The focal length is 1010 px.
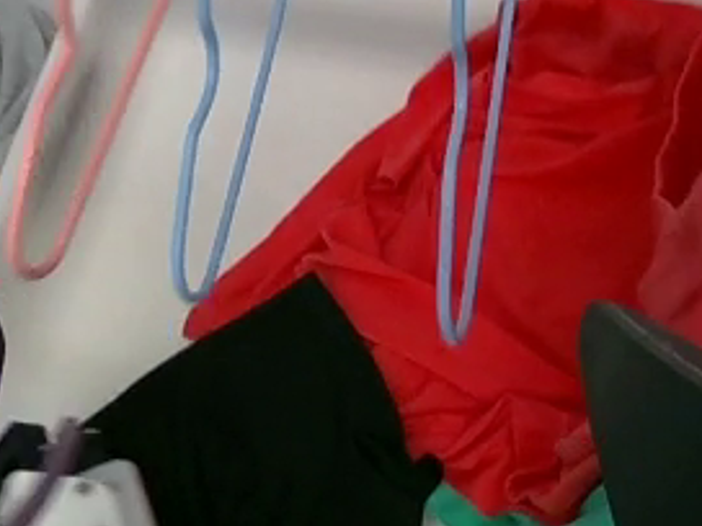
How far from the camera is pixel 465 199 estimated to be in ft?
1.822

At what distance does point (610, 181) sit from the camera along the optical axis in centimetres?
55.8

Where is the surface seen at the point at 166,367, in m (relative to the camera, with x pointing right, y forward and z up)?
(-0.106, 0.577, -0.059)

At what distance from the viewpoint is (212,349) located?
0.568 meters

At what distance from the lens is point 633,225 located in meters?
0.548

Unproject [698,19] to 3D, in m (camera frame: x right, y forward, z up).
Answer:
(0.221, 0.647, 0.156)

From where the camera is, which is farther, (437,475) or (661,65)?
(661,65)

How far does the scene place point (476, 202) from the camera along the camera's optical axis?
1.814 ft

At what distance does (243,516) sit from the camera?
544 millimetres

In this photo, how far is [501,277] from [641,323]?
404mm

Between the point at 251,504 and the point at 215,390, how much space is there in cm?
6.4

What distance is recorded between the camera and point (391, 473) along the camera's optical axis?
1.646 feet

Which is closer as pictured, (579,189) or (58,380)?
(579,189)

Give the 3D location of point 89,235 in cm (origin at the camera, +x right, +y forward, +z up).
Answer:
(-17.0, 64.5, 1.8)

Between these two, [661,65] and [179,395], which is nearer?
[179,395]

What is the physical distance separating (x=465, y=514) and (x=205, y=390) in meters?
0.158

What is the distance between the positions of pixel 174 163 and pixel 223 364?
0.536 ft

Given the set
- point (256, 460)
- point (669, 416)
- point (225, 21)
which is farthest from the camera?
point (225, 21)

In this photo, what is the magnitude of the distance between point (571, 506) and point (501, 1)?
1.237ft

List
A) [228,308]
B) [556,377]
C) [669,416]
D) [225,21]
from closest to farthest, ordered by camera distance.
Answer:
[669,416] → [556,377] → [228,308] → [225,21]

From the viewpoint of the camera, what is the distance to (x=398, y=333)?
51.8cm

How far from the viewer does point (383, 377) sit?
1.680ft

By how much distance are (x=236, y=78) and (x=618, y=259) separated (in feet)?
0.937
